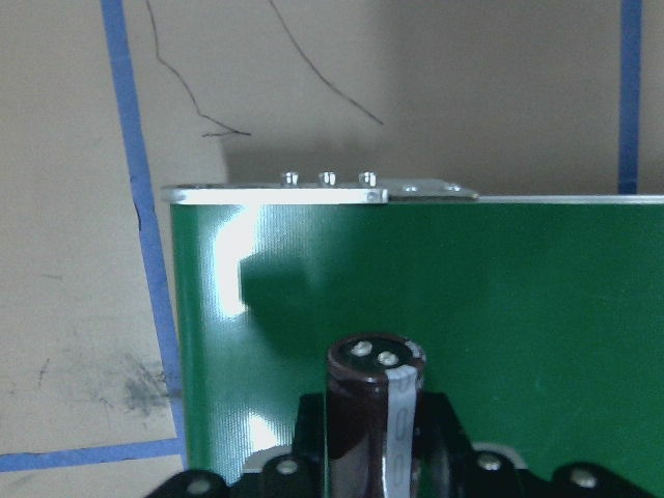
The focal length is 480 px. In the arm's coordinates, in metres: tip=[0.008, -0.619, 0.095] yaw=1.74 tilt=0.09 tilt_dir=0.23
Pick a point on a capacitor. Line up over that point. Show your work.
Capacitor: pixel (376, 415)
Going straight down, the gripper lands at: (371, 422)
Error right in the image ≈ 0.000 m
Error up in the image ≈ 0.015 m
Image right, in the arm's axes = (cos(yaw), sin(yaw)) = (cos(1.74), sin(1.74)) = (-0.168, 0.986)
Image up, in the arm's axes = (-sin(yaw), cos(yaw)) = (-0.986, -0.168)
Move = error right · image right + error up · image up = 0.000 · (-0.168, 0.986) + 0.015 · (-0.986, -0.168) = (-0.015, -0.003) m
Goal = tip + move = (0.008, -0.619) + (-0.015, -0.003) = (-0.007, -0.622) m
Length of the move = √((-0.015)² + (-0.003)²) = 0.015 m
Lined up before the move (within 0.02 m)? 0.015 < 0.02, so yes
